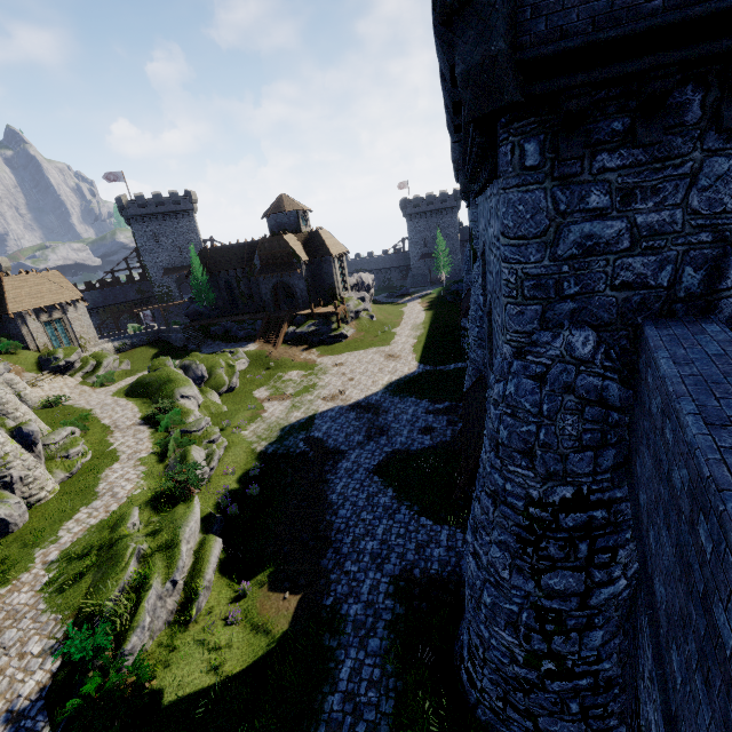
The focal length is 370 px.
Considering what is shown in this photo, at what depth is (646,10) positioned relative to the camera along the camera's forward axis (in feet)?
14.8

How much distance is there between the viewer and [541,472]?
6820 millimetres

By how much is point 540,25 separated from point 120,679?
16.8 metres

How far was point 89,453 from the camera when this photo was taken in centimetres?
2141

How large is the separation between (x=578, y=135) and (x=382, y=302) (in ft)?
194

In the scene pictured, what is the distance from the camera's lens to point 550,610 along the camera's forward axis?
24.7ft

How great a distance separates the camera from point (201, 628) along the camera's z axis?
12.6 meters

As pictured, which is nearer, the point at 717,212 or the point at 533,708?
the point at 717,212

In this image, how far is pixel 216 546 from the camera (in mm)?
15297

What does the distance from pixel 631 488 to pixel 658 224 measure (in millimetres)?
4215

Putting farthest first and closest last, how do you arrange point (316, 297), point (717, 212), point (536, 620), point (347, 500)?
point (316, 297)
point (347, 500)
point (536, 620)
point (717, 212)

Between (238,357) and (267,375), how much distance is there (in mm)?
4237

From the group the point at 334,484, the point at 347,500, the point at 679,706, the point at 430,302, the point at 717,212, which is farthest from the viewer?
the point at 430,302

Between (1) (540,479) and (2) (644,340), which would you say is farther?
(1) (540,479)

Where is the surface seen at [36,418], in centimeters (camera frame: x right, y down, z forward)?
(-1890, 298, 2097)

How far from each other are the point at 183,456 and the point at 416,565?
1324 centimetres

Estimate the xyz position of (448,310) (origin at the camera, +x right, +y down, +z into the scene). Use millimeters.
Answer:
(11873, -7943, 52406)

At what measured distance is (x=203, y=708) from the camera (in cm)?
993

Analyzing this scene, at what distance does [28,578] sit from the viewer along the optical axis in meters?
13.6

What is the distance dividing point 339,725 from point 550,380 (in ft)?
36.4

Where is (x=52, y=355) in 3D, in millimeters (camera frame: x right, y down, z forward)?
(-28308, -980, 33000)

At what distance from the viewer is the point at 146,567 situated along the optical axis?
12.7 meters

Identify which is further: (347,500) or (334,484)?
(334,484)
